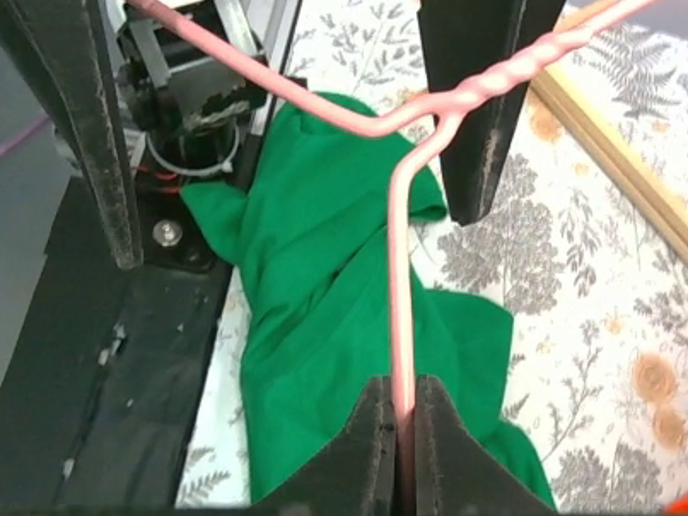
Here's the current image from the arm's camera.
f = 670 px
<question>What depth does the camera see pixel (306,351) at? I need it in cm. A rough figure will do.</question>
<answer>approximately 42 cm</answer>
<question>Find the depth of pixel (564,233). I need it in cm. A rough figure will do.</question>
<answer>approximately 55 cm</answer>
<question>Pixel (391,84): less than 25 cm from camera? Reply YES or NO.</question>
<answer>NO</answer>
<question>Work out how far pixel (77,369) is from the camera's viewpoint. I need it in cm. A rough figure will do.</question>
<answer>approximately 45 cm</answer>
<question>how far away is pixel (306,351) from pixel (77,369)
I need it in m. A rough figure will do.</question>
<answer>approximately 0.15 m</answer>
